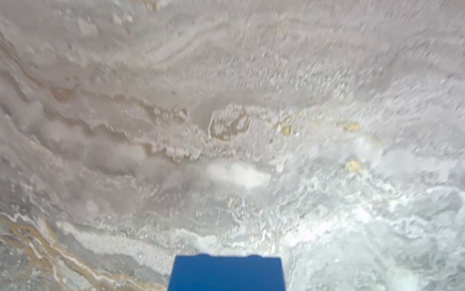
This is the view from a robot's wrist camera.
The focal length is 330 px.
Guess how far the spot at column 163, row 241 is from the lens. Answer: 184 millimetres
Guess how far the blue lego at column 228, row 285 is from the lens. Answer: 91 millimetres
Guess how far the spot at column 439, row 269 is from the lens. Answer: 191 millimetres
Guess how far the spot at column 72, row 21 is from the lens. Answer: 164 millimetres
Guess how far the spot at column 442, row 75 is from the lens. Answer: 172 millimetres
